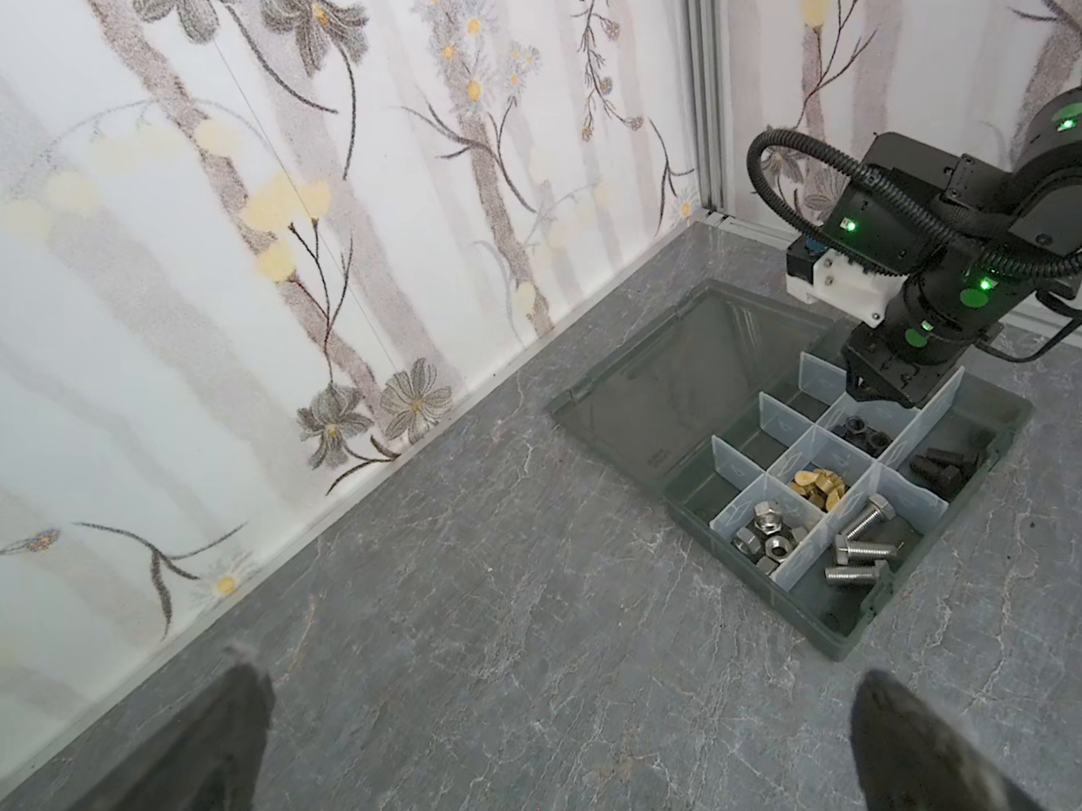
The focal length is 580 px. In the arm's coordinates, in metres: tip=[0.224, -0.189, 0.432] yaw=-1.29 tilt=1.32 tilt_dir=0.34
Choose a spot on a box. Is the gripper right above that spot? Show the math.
Box: pixel (838, 637)
Where the gripper would land: below the picture
Offset right in the picture ≈ 0.138 m
Offset up in the picture ≈ 0.162 m
Picture right, in the arm's axes = (cos(yaw), sin(yaw)) = (cos(-1.29), sin(-1.29)) = (0.277, -0.961)
Picture up, in the arm's axes = (-sin(yaw), cos(yaw)) = (0.961, 0.277)
Move = offset right × picture right + offset up × picture up = 0.138 × (0.277, -0.961) + 0.162 × (0.961, 0.277) = (0.194, -0.088) m
Goal = tip + move = (0.224, -0.189) + (0.194, -0.088) = (0.418, -0.277) m
Distance to move = √(0.194² + (-0.088)²) = 0.213 m
Lined up (within 0.02 m)? 0.213 ≥ 0.02, so no
